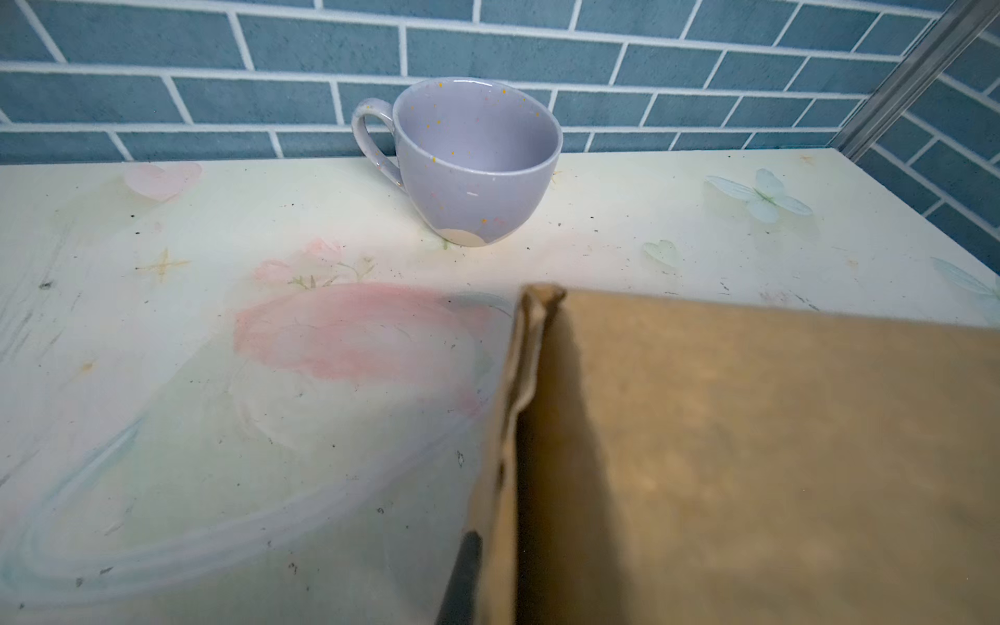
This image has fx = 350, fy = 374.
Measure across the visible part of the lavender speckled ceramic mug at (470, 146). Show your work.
True size ~ 12.4 cm
Edges: (414, 85), (531, 214)
Apparent size = sqrt((531 - 414)**2 + (214 - 85)**2) = 174 px
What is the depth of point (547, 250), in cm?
30.1
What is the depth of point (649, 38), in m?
0.353
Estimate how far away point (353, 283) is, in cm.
25.6
